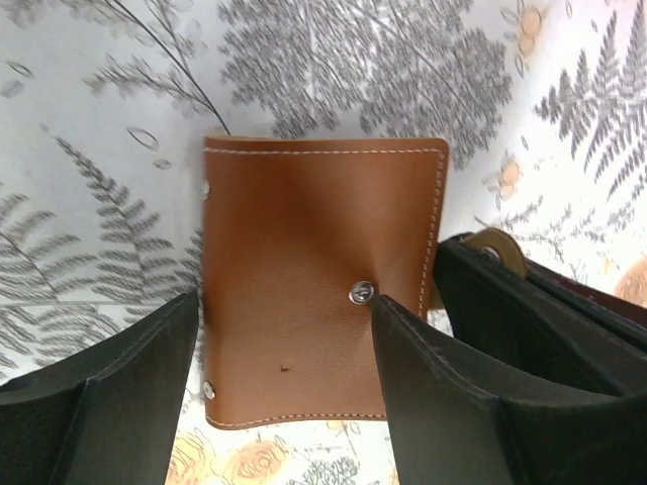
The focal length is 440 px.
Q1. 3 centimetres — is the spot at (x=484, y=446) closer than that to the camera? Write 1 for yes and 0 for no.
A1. 0

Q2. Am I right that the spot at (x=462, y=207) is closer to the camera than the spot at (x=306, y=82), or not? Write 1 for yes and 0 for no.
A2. 0

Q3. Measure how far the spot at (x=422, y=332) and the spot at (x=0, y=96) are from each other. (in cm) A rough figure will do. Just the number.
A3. 12

